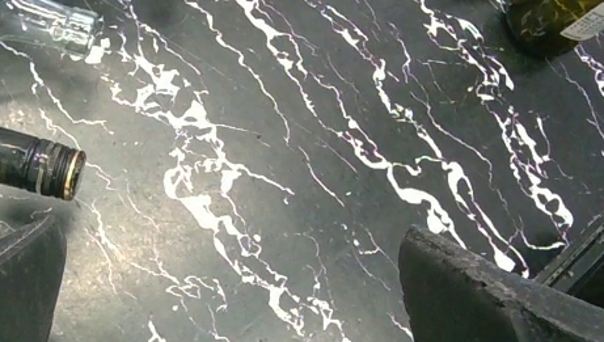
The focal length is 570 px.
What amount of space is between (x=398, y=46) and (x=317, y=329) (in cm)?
24.9

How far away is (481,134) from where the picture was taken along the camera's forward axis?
489 mm

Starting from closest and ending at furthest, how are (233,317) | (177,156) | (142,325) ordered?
(142,325)
(233,317)
(177,156)

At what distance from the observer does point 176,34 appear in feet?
1.355

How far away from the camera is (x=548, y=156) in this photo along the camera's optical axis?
0.509 metres

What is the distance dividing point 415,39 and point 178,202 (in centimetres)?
25.9

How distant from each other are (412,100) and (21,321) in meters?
0.399

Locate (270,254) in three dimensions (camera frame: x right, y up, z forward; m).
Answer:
(-0.022, -0.056, 0.380)

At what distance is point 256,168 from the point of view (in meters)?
0.399

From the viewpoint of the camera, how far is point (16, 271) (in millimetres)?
114

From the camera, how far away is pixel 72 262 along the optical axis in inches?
12.98

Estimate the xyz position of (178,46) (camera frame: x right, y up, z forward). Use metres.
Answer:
(-0.091, 0.092, 0.411)

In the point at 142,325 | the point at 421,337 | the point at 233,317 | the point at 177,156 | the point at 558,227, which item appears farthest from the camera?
the point at 558,227

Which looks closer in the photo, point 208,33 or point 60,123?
point 60,123

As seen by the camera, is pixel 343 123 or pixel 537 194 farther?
pixel 537 194

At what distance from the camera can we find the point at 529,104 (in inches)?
20.61

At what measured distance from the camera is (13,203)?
328 mm

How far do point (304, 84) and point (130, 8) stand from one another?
14.3cm

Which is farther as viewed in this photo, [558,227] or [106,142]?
[558,227]

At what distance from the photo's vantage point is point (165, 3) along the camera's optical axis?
419 mm

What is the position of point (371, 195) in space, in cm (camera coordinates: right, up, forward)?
(5.0, -1.8, 42.7)

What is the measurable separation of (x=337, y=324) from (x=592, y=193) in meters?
0.272
